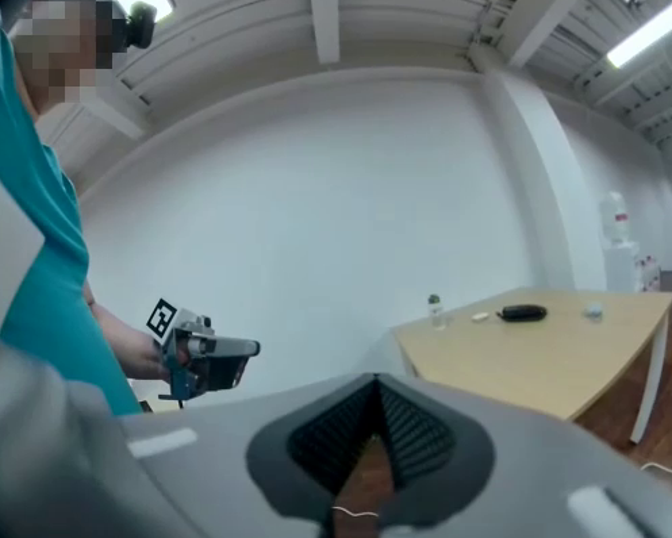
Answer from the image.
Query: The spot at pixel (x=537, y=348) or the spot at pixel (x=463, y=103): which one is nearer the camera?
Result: I'd say the spot at pixel (x=537, y=348).
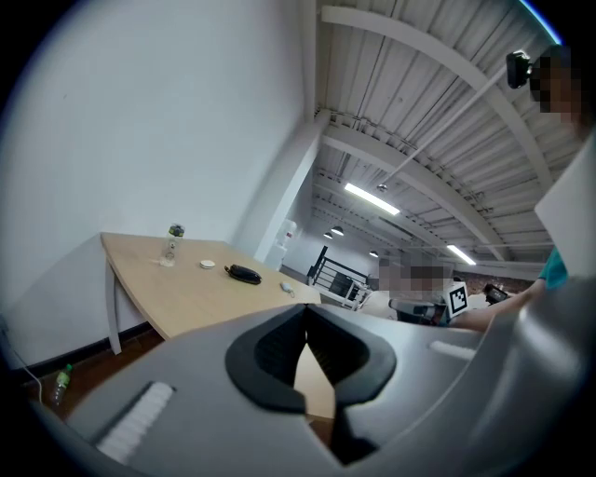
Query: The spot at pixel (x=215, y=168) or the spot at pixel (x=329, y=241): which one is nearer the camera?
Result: I'd say the spot at pixel (x=215, y=168).
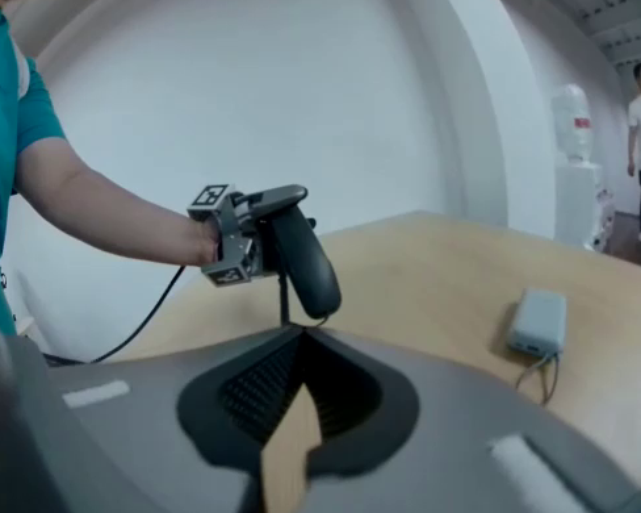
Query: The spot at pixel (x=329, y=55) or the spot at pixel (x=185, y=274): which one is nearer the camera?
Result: I'd say the spot at pixel (x=329, y=55).
